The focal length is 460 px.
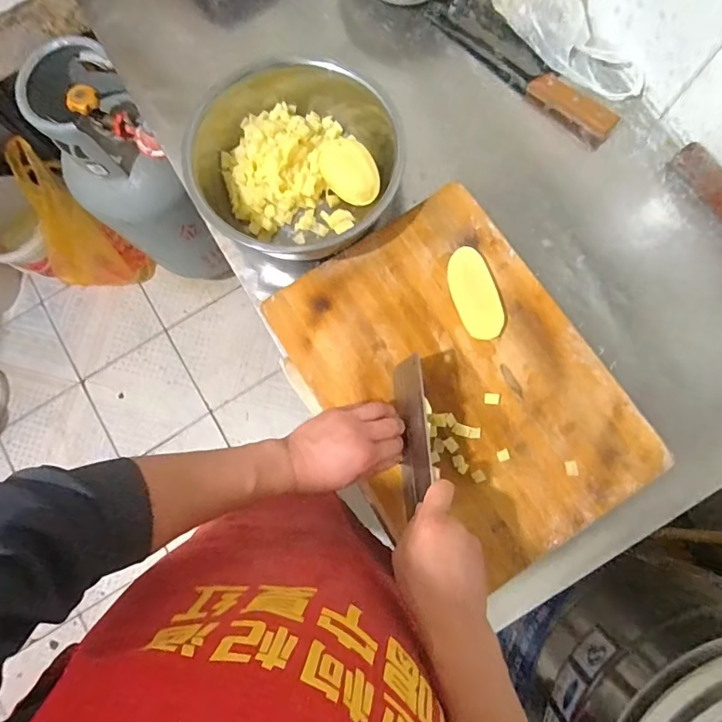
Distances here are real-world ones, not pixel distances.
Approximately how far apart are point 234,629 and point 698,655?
0.497m

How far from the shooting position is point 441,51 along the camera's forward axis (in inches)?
25.71

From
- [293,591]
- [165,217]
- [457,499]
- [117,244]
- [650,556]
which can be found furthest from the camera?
[117,244]

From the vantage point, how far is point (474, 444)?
1.778 feet

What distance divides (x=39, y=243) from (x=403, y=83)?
46.99 inches

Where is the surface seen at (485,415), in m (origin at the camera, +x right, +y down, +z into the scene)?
(0.150, 0.065, 0.552)

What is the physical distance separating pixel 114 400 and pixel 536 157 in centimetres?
135.4

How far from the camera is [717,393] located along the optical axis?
553 millimetres

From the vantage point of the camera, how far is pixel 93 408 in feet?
4.723

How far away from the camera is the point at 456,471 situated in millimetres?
539

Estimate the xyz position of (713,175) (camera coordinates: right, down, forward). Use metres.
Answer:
(0.428, -0.224, 0.558)

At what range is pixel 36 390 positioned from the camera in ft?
4.746

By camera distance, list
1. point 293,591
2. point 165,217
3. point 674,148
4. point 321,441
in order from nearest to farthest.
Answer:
point 293,591 → point 321,441 → point 674,148 → point 165,217

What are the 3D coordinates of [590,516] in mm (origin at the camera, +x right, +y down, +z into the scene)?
(261, 177, 522)

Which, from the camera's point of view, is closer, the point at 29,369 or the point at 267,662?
the point at 267,662

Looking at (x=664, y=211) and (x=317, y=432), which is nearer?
(x=317, y=432)

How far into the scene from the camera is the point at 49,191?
117.9 centimetres

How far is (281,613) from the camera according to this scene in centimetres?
34.0

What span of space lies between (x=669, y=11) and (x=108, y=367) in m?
1.536

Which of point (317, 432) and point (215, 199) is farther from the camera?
point (215, 199)

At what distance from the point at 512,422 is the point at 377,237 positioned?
288 millimetres

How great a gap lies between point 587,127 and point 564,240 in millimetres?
149

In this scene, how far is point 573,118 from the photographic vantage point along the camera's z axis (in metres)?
0.607
